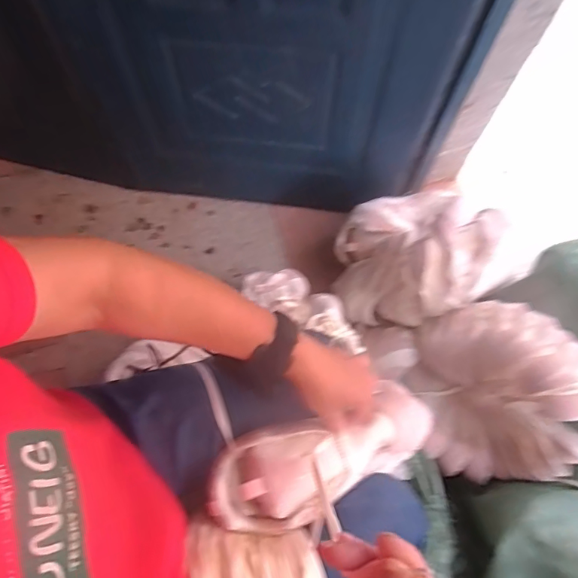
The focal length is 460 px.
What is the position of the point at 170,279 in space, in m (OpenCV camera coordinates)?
(-0.095, -0.008, 0.368)

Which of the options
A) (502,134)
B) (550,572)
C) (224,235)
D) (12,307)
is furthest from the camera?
(502,134)

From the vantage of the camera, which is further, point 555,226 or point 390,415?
point 555,226

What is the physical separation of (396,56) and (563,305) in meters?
0.508

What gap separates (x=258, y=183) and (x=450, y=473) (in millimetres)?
731

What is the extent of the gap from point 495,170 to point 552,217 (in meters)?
0.199

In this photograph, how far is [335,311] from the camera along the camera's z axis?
34.02 inches

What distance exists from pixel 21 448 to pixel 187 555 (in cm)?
27.4

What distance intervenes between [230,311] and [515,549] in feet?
2.093

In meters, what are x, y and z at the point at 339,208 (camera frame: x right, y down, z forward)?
(0.124, -0.196, 1.117)

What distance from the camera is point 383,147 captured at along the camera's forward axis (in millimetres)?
916

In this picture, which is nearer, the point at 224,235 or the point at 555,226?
the point at 224,235

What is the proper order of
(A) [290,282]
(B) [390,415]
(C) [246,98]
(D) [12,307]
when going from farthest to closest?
1. (A) [290,282]
2. (C) [246,98]
3. (B) [390,415]
4. (D) [12,307]

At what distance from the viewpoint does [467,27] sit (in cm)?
68.8

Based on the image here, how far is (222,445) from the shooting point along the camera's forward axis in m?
0.507

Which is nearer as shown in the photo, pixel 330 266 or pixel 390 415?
pixel 390 415

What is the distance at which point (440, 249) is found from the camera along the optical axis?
2.634 ft

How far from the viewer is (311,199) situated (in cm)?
110.7

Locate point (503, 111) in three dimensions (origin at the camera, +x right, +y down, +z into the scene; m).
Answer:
(0.574, -0.476, 1.223)

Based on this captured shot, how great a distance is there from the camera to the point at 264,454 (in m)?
0.480

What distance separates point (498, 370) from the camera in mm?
737

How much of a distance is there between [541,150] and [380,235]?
642 millimetres

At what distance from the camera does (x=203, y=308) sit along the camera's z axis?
1.247 feet
